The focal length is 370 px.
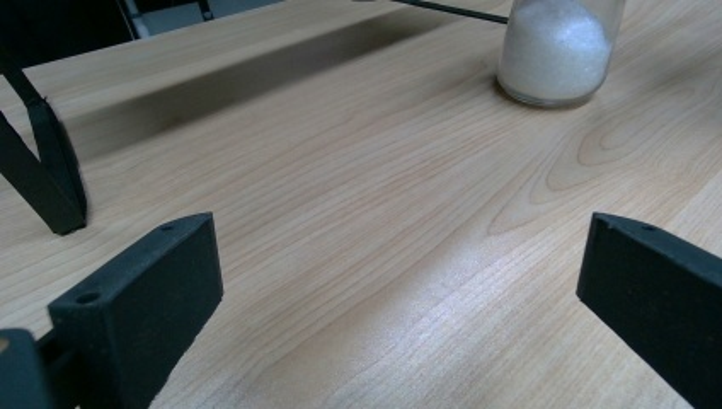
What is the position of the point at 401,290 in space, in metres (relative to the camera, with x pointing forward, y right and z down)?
(0.146, 0.016, 0.034)

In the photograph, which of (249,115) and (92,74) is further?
(92,74)

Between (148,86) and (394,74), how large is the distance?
20.5cm

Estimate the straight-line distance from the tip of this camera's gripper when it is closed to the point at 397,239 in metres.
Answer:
0.053

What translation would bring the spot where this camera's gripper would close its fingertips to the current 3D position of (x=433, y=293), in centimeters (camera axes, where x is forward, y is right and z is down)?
(3.0, 1.9, 2.7)

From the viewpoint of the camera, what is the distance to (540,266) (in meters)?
0.149

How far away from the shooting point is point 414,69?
0.973 ft

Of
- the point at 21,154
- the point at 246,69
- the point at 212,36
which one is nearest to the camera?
the point at 21,154

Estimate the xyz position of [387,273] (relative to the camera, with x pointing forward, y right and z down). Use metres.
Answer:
(0.153, 0.011, 0.028)

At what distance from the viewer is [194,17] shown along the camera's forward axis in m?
1.290

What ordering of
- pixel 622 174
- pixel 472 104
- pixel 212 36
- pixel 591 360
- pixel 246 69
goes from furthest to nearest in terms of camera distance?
pixel 212 36, pixel 246 69, pixel 472 104, pixel 622 174, pixel 591 360

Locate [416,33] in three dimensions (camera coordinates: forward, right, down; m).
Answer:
(0.357, 0.054, -0.167)

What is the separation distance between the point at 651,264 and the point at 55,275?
0.214 meters

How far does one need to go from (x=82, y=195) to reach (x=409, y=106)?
0.664ft

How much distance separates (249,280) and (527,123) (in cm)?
18.4

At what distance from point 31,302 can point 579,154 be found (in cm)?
27.0

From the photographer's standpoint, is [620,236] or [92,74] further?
[92,74]

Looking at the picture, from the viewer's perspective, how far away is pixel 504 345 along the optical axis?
12.7 centimetres

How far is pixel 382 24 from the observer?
0.382 meters

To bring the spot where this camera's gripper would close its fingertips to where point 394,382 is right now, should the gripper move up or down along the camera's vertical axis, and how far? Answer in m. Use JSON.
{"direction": "down", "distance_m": 0.051}

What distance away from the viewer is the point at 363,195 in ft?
0.621

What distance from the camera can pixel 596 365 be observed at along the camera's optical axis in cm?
11.9

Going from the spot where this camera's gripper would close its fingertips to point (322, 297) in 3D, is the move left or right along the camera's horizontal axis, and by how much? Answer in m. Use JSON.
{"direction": "left", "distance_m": 0.025}

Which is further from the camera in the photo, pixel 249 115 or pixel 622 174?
pixel 249 115

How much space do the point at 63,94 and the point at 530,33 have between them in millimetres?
362

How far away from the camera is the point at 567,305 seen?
13.6cm

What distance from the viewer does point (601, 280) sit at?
81 millimetres
